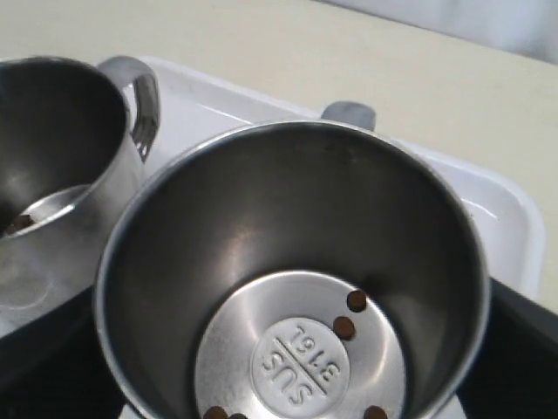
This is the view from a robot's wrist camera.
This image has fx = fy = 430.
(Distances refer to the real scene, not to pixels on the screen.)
Straight-line distance, the spot at [553, 68] to the spot at [509, 171]?
Answer: 121 millimeters
What's the depth of the spot at [447, 360] in this frame?
Answer: 82 millimeters
Find the distance between the spot at [384, 25] and the camera.
Answer: 350 millimeters
Distance of the spot at [509, 171] from the lens?
Answer: 255 millimeters
How far from the camera would you say the spot at [314, 108] is?
Answer: 285 millimeters
Which is nearer to the camera, would you say: the spot at [281, 297] or the spot at [141, 280]?
Answer: the spot at [141, 280]
So how far away from us is the spot at [553, 68] in this picture?
Answer: 319 millimeters
Determine the distance from the spot at [314, 108] to the spot at [384, 25].
Answer: 120 millimeters
